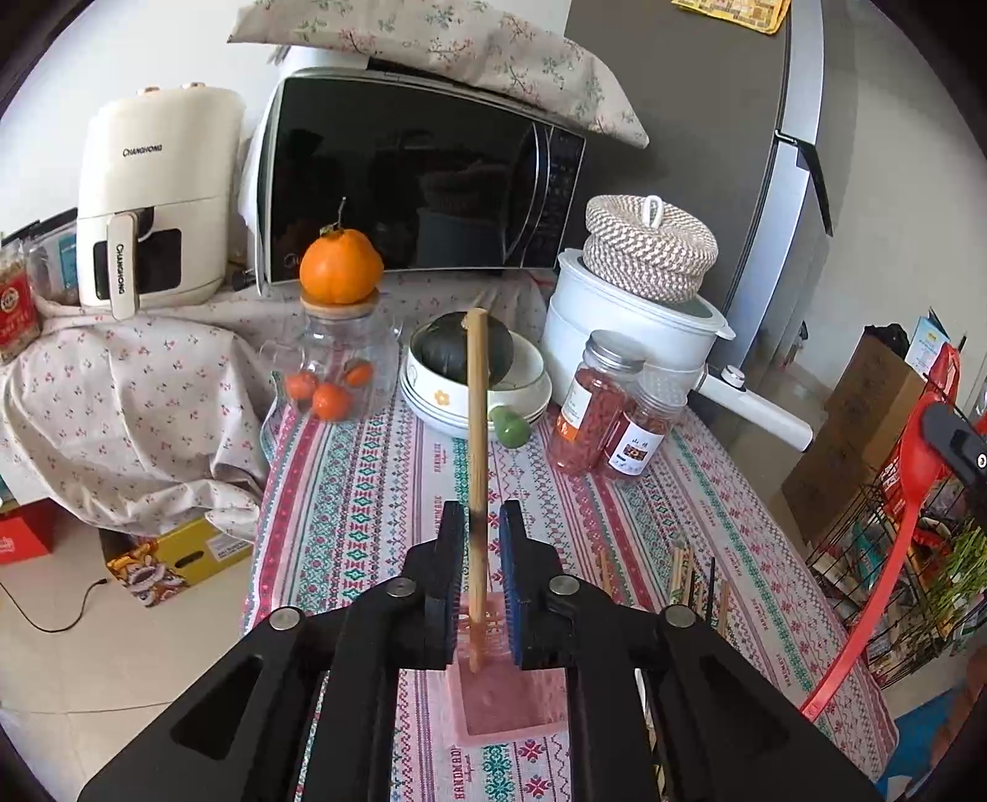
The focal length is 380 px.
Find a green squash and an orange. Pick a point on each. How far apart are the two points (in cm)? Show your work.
Green squash: pixel (440, 343), depth ≈ 37.4 cm
Orange: pixel (330, 402), depth ≈ 37.3 cm
Difference in the image plane ≈ 12.9 cm
Depth difference = 37.4 - 37.3 = 0.1 cm
Total distance = √(difference in the image plane² + depth difference²) = √(12.9² + 0.1²) = 12.9 cm
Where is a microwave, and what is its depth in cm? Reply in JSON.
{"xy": [450, 174], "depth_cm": 40.9}
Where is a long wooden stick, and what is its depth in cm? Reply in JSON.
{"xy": [474, 321], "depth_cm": 13.6}
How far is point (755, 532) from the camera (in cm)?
36.4
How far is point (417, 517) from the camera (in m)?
0.314
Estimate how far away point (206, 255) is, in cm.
35.0
